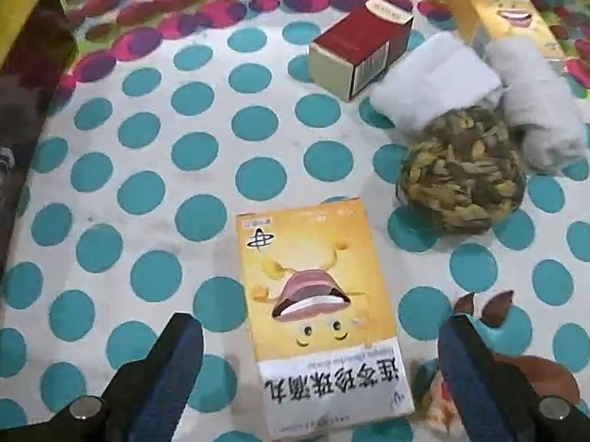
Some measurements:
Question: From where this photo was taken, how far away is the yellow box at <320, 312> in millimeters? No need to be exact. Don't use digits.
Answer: One hundred fifty millimetres.

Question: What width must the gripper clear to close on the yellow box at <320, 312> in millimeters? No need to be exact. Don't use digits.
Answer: Fifty millimetres.

